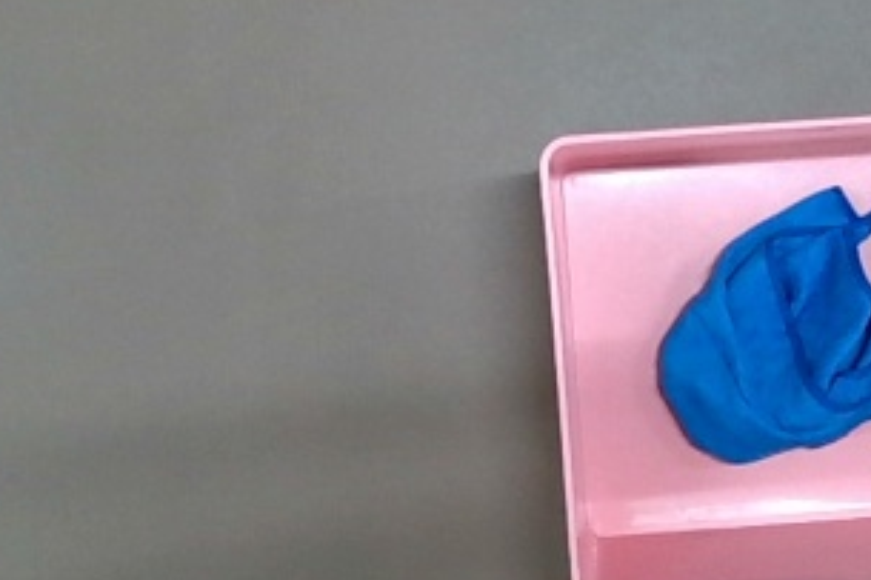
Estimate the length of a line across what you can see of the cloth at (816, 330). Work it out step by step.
Physical size ≈ 12.4 cm
Edge pixels: (773, 219), (854, 426)
Size in pixels = √((854 − 773)² + (426 − 219)²) = 222 px
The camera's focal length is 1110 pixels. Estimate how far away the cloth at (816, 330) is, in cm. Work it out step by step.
Distance from the camera = focal length × physical size ÷ size in pixels = 1110 × 12.4 ÷ 222 = 62.0 cm
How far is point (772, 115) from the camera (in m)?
0.624
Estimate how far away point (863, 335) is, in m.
0.614
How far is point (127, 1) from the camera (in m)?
0.618
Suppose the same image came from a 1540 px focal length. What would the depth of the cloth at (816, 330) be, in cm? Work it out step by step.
Distance from the camera = focal length × physical size ÷ size in pixels = 1540 × 12.4 ÷ 222 = 86.0 cm
